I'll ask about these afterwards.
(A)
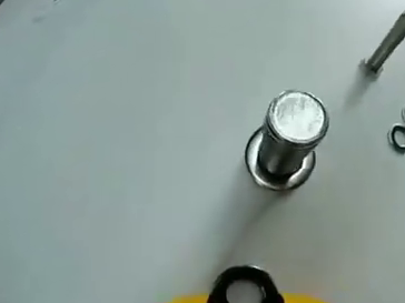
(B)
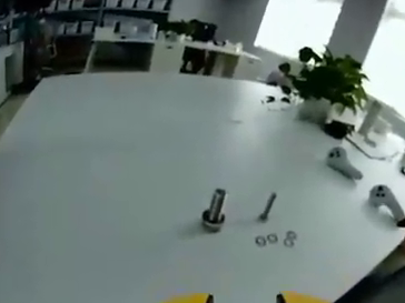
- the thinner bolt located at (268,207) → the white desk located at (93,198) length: 30 cm
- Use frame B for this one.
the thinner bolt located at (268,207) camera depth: 38 cm
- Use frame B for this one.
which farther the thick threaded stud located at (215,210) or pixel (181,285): the thick threaded stud located at (215,210)
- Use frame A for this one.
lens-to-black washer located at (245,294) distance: 11 cm
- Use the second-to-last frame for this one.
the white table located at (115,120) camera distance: 16 cm
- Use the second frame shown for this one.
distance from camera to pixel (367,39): 220 cm
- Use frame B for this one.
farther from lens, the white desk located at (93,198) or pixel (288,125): pixel (288,125)
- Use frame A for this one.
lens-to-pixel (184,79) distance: 16 cm
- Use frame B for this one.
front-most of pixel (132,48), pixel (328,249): pixel (328,249)
